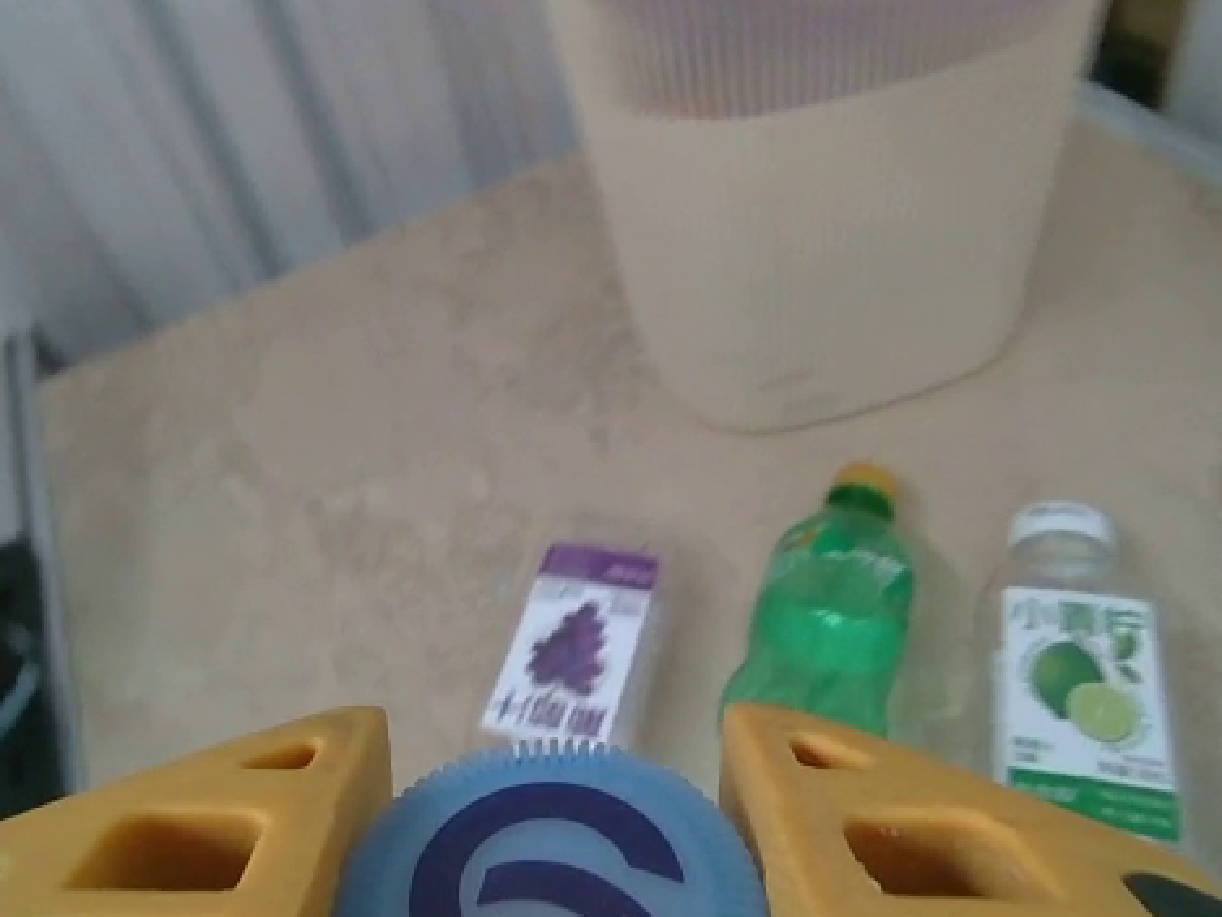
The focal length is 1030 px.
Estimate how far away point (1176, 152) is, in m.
0.64
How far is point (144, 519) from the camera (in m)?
0.59
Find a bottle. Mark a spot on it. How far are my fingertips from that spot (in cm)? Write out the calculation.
Where the fingertips would meet: pixel (558, 754), depth ~ 9.4 cm
Bottle: pixel (832, 610), depth ~ 40.6 cm
Ahead = object depth - fingertip depth = 40.6 - 9.4 = 31.2 cm
Right of the fingertips ~ 11.1 cm
Down from the fingertips ~ 5.6 cm
Straight-line distance = sqrt(ahead**2 + right**2 + down**2) = sqrt(31.2**2 + 11.1**2 + 5.6**2) = 33.6 cm
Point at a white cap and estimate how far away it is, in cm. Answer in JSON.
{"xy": [1046, 519], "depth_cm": 42.7}
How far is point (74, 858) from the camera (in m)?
0.07
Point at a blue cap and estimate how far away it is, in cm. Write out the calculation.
Location: (561, 879)
Opposite edges: (342, 881), (759, 881)
Apparent size = 759 - 342 = 417 px
Physical size ~ 2.9 cm
Depth = focal length * physical size / apparent size = 1030 * 2.9 / 417 = 7.2 cm
